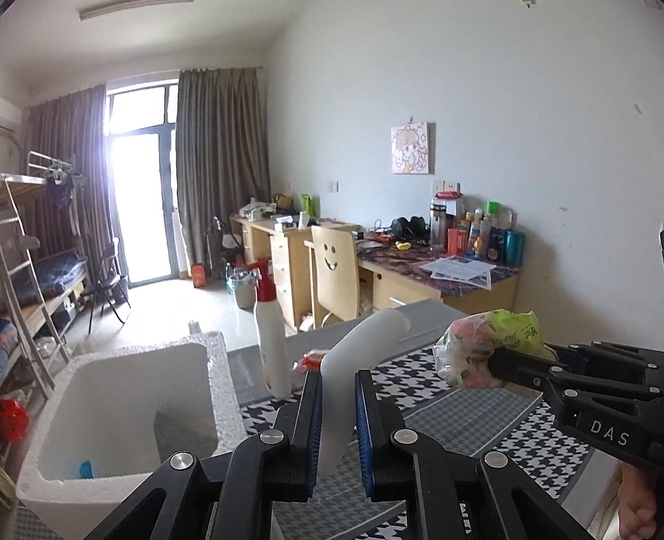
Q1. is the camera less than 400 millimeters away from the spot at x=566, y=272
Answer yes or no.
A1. no

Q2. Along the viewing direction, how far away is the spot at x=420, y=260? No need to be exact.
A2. 1116 millimeters

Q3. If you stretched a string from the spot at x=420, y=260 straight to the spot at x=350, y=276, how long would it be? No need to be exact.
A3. 296 millimeters

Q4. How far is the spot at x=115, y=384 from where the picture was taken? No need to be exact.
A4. 208 millimeters

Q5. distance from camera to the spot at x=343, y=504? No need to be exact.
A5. 228 millimeters

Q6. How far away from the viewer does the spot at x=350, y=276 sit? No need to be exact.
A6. 1218 millimeters

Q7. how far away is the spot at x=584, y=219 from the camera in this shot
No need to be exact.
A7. 807 millimeters

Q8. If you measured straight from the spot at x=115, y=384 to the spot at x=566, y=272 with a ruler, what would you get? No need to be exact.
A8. 1336 millimeters

